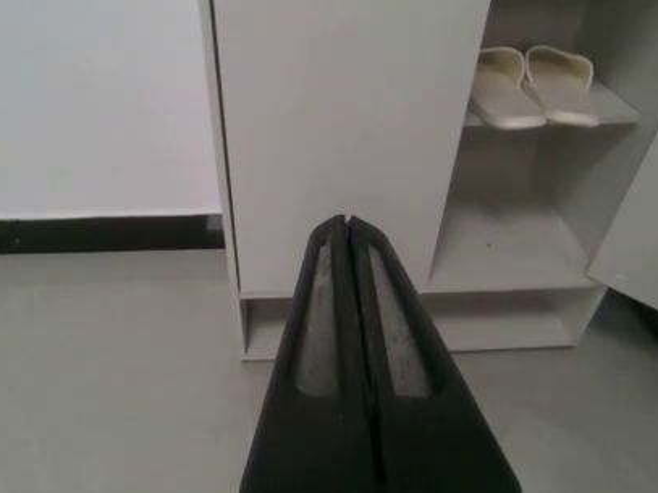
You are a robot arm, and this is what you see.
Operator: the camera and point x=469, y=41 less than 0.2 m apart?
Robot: no
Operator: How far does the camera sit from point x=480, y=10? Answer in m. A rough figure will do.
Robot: 0.51
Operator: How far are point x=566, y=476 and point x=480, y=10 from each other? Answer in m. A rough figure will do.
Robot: 0.61
